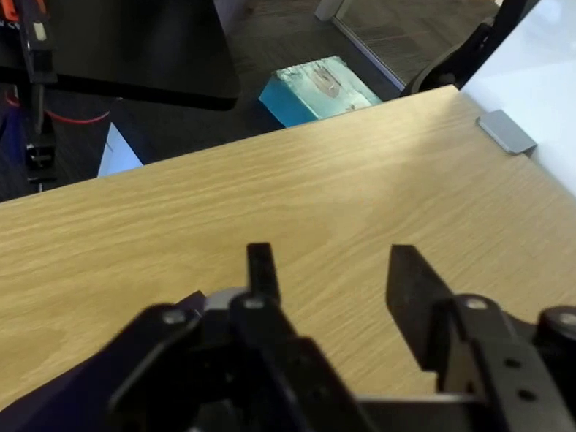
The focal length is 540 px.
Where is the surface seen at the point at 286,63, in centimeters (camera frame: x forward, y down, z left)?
(204.0, -58.1, 1.0)

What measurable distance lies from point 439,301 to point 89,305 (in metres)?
0.207

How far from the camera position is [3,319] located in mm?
257

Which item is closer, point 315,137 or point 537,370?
point 537,370

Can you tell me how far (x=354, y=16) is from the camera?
2.489 meters

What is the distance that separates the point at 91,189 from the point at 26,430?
26.7 centimetres

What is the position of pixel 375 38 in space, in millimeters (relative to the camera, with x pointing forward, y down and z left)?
(2447, -798, -387)

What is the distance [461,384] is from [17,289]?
0.236 metres

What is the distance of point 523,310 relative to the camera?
44.5 cm

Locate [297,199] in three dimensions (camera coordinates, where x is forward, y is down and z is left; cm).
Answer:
(41.0, -1.2, -0.6)

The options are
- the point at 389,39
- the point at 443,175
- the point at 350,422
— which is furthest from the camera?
the point at 389,39

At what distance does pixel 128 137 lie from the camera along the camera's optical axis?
2.352 ft

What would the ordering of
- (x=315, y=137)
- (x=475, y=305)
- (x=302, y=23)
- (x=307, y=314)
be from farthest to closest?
(x=302, y=23), (x=315, y=137), (x=307, y=314), (x=475, y=305)

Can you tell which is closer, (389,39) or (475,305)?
(475,305)

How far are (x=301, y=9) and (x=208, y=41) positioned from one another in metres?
2.012

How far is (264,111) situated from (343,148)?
38.3 cm

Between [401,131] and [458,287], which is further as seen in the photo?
[401,131]

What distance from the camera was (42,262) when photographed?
28.5cm

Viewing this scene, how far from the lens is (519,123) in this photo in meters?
0.651

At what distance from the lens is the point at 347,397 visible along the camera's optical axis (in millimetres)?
89

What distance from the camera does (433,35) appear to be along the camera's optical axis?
2.732 meters

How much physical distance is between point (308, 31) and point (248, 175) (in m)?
2.004

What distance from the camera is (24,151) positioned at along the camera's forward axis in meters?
0.385
